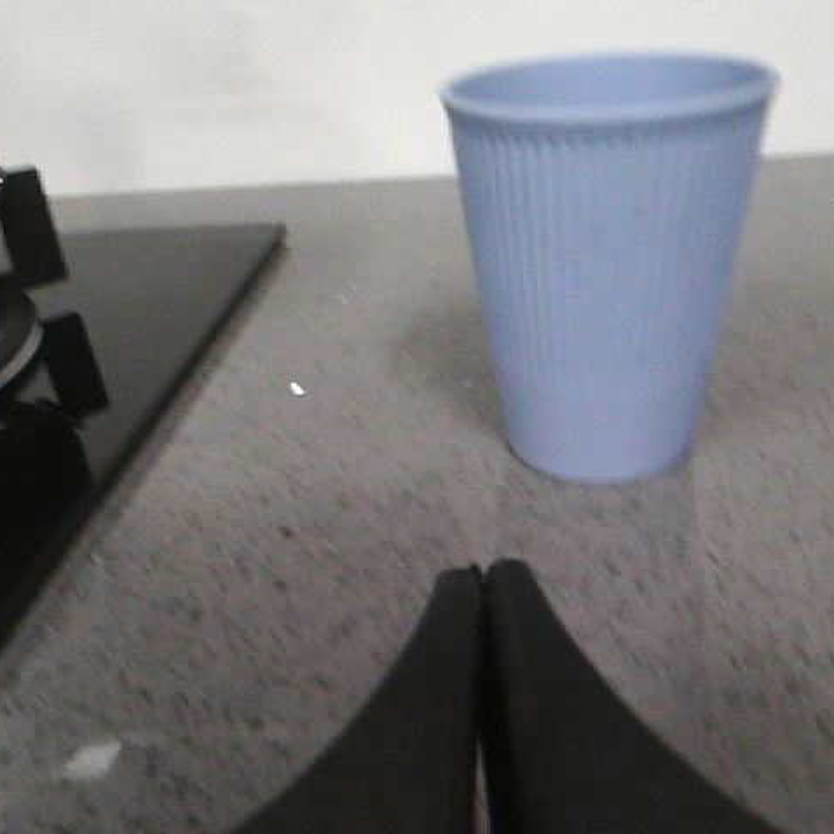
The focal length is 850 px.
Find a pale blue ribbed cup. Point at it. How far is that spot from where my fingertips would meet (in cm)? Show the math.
Where the fingertips would meet: pixel (493, 628), depth: about 11.7 cm
Pale blue ribbed cup: pixel (608, 166), depth: about 18.6 cm
Ahead = object depth - fingertip depth = 18.6 - 11.7 = 6.9 cm
Right of the fingertips: about 2.5 cm
Down from the fingertips: about -8.2 cm
Distance = sqrt(ahead^2 + right^2 + down^2) = sqrt(6.9^2 + 2.5^2 + (-8.2)^2) = 11.0 cm
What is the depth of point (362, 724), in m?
0.076
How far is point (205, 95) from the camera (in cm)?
51.7
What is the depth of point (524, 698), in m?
0.080
